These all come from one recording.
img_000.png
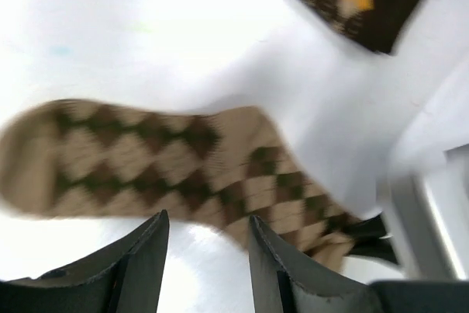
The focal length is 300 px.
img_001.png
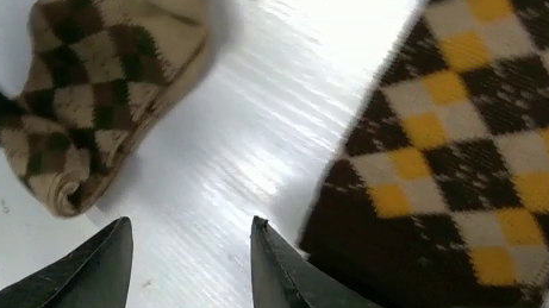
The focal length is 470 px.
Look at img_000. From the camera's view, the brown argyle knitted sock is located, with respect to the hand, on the left.
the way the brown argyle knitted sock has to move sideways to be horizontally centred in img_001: right.
